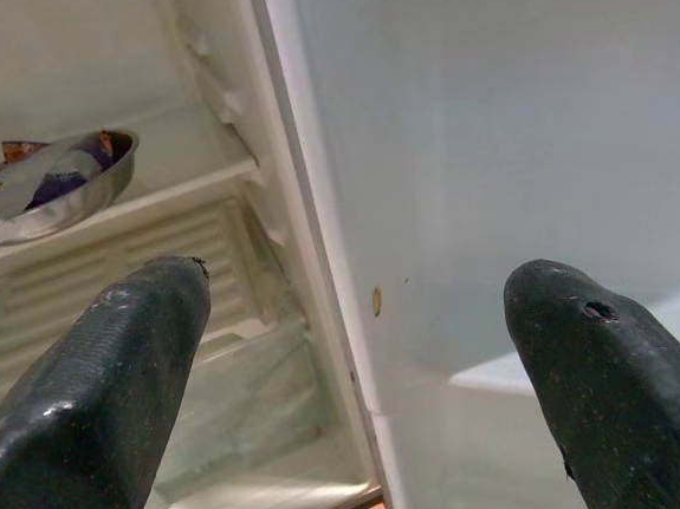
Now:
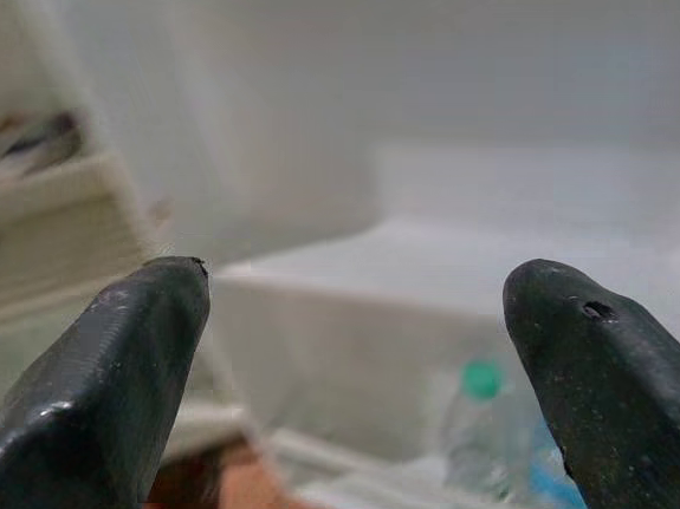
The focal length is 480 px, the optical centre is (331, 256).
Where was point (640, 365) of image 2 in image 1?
on the gripper
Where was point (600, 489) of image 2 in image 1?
on the gripper
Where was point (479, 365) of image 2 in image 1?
out of view
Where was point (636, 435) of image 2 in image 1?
on the gripper
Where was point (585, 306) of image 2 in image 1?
on the gripper
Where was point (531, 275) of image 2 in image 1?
on the gripper
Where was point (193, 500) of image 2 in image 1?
out of view
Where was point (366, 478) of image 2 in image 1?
out of view
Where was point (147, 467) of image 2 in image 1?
on the gripper
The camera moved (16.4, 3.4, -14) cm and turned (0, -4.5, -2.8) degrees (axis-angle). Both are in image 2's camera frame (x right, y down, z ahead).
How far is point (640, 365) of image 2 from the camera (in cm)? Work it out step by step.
Match in image 1: it moves with the camera, so can't triangulate
Depth ≈ 6.3 cm
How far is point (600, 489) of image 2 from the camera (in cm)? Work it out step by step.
Match in image 1: it moves with the camera, so can't triangulate
Depth ≈ 7.0 cm
